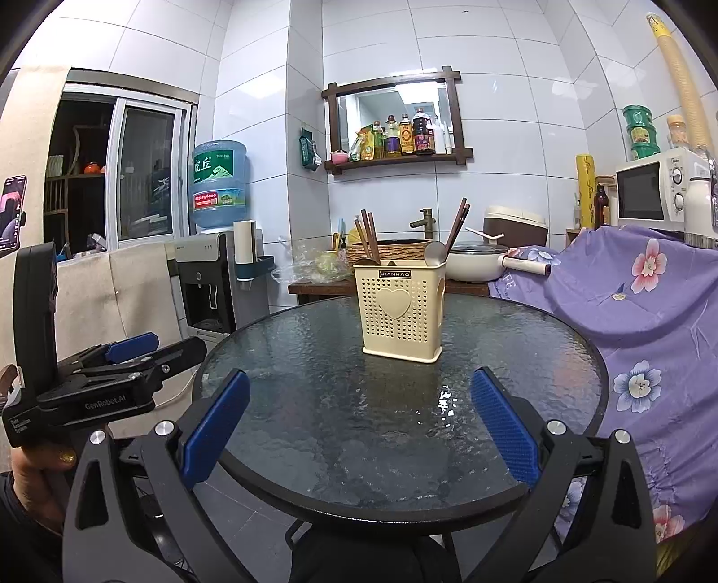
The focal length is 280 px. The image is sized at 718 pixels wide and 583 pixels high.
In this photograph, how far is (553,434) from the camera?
62 millimetres

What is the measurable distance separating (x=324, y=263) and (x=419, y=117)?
0.850m

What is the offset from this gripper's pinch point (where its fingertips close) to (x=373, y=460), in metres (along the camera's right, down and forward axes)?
(0.013, 0.135, 0.109)

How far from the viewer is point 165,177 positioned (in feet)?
3.417

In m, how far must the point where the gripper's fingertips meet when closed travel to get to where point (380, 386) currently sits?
0.271

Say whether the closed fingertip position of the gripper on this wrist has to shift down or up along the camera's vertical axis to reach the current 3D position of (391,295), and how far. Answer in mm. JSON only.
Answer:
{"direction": "up", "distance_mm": 27}

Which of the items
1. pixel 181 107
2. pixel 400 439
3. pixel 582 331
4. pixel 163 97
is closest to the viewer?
pixel 400 439

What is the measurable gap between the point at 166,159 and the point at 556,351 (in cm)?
163.9

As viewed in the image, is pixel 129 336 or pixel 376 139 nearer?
pixel 129 336

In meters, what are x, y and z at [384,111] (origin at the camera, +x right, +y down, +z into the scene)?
(0.138, -0.975, 1.282)

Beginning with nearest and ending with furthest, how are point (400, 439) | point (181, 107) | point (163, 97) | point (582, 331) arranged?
point (400, 439) → point (582, 331) → point (163, 97) → point (181, 107)

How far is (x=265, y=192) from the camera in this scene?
116.0 centimetres

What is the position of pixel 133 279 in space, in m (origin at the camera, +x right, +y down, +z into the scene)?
(-0.944, -0.042, 0.868)

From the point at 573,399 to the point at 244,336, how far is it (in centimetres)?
64.7

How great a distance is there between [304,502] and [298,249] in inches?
43.04

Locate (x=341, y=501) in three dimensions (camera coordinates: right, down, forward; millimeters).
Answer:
(-15, 184, 187)

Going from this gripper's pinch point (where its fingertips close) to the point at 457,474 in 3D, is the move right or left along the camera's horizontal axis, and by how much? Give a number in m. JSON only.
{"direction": "right", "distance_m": 0.091}

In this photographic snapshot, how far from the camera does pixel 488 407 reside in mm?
98

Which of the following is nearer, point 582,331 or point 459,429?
point 459,429

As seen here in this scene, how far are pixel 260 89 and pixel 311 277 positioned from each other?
1.001 meters

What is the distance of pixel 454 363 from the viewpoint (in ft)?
1.369

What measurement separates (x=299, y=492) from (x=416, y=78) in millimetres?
1643

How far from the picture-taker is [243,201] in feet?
3.675

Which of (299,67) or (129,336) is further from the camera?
(299,67)

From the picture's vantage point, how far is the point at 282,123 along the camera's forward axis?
3.468ft

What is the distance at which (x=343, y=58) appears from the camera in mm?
1245

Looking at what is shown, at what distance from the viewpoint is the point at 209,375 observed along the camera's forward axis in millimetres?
416
